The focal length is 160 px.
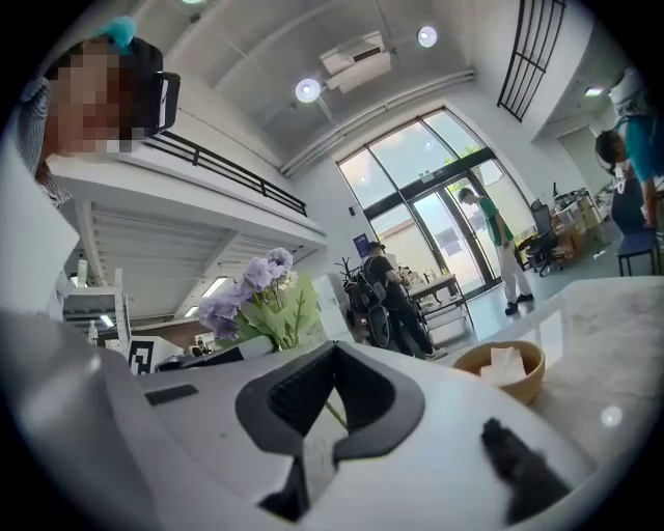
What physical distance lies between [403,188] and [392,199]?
374mm

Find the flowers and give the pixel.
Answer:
(255, 286)

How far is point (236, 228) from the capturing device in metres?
1.890

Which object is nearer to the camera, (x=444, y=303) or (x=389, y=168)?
(x=444, y=303)

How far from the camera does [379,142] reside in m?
3.699

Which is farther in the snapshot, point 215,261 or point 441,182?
point 441,182

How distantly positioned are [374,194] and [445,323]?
3.166m

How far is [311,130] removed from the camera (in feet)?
12.999

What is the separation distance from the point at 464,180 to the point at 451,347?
11.608 feet

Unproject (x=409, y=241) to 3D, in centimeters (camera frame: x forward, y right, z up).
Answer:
(327.1, 162.1, 52.2)

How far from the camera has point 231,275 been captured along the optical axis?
12.046ft

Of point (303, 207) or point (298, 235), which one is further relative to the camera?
point (303, 207)

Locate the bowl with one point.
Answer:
(503,368)

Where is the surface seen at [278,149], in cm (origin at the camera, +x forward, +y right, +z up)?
(399.7, -174.3, 349.6)

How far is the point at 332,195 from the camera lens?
378.5 cm

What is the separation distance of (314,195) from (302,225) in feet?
4.561

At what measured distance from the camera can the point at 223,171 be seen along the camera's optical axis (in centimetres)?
216.2

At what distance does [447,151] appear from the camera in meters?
2.929

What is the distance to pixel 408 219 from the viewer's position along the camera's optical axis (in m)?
3.304
